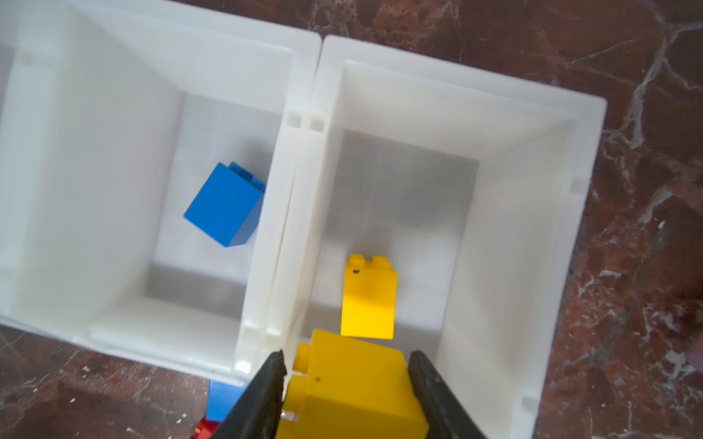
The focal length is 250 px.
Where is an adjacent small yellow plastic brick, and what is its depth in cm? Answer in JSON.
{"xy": [369, 276], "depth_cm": 14.8}
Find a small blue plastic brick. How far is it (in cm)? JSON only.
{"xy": [223, 211], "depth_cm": 15.0}
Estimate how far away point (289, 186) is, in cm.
10.5
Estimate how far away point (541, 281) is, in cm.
10.4
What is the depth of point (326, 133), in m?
0.103
